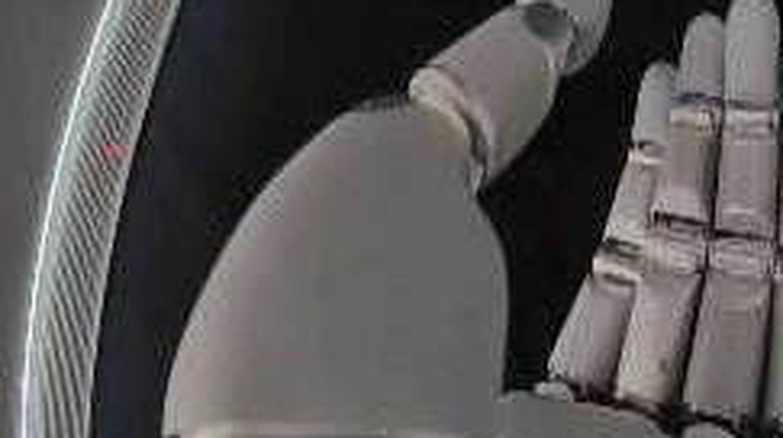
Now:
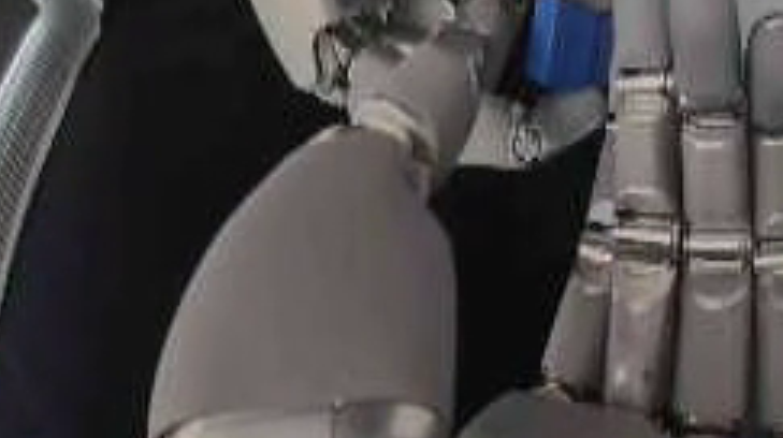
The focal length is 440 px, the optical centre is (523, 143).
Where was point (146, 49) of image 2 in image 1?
out of view
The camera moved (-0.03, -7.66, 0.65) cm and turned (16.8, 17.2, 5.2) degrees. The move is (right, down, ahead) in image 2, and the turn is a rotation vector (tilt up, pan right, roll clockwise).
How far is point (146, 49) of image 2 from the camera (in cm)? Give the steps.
Match in image 1: out of view, so can't triangulate
Depth ≈ 108.5 cm
